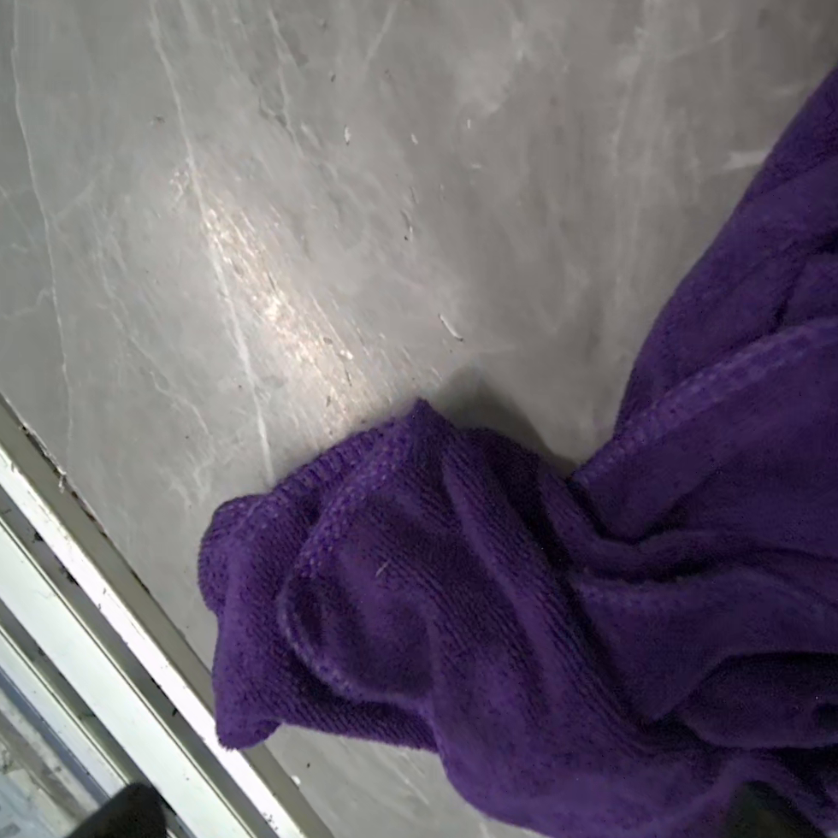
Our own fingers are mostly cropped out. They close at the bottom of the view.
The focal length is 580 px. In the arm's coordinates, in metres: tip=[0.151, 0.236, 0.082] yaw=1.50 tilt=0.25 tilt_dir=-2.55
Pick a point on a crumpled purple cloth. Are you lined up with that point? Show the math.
Crumpled purple cloth: pixel (690, 566)
Spot straight below the gripper: (454, 691)
Error right in the picture ≈ 0.048 m
Error up in the picture ≈ 0.026 m
Picture right, in the arm's axes = (cos(yaw), sin(yaw)) = (cos(1.50), sin(1.50)) = (0.071, 0.997)
Picture up, in the arm's axes = (-sin(yaw), cos(yaw)) = (-0.997, 0.071)
Move = error right × picture right + error up × picture up = 0.048 × (0.071, 0.997) + 0.026 × (-0.997, 0.071) = (-0.023, 0.050) m
New position = tip + move = (0.151, 0.236) + (-0.023, 0.050) = (0.128, 0.286) m
Distance to move = √((-0.023)² + 0.050²) = 0.055 m
Lined up (within 0.02 m)? 0.055 ≥ 0.02, so no
